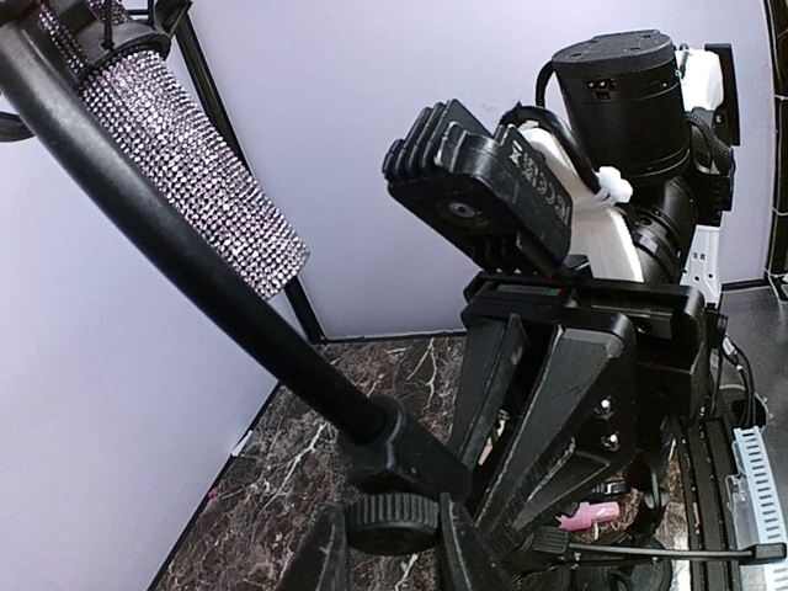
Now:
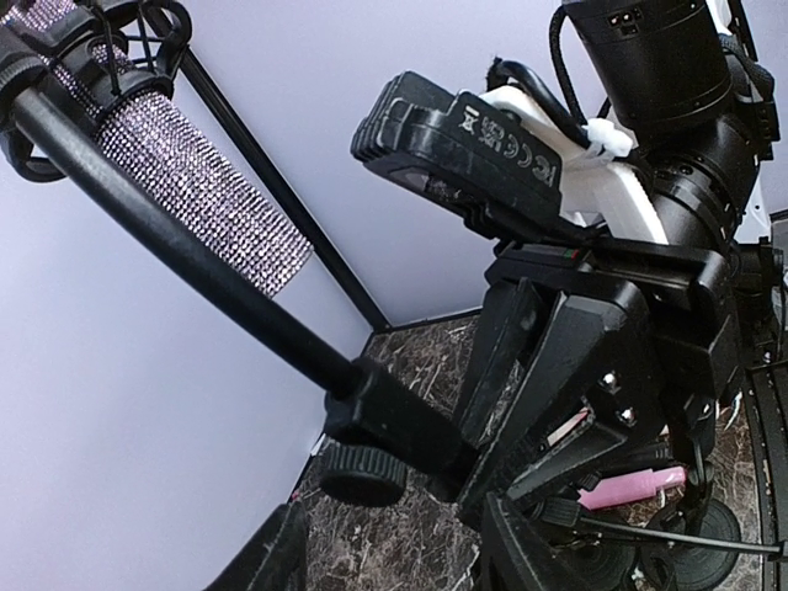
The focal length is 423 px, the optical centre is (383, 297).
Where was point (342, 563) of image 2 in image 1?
[261, 570]
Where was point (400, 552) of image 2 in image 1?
hidden
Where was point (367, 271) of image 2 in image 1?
[313, 278]
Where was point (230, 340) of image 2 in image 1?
[169, 322]
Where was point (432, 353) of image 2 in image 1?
[368, 370]
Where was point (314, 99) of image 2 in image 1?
[301, 96]
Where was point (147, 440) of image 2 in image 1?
[69, 411]
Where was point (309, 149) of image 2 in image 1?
[283, 145]
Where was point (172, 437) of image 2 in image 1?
[96, 413]
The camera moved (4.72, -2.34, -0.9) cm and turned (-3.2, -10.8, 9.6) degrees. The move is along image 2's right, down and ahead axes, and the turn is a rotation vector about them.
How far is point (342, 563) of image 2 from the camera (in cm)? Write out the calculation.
Same point in image 1: (261, 570)
Lens distortion: too large to triangulate
Estimated depth ≈ 52.9 cm
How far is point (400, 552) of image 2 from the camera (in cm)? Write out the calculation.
Same point in image 1: hidden, so can't triangulate
Estimated depth ≈ 50.1 cm
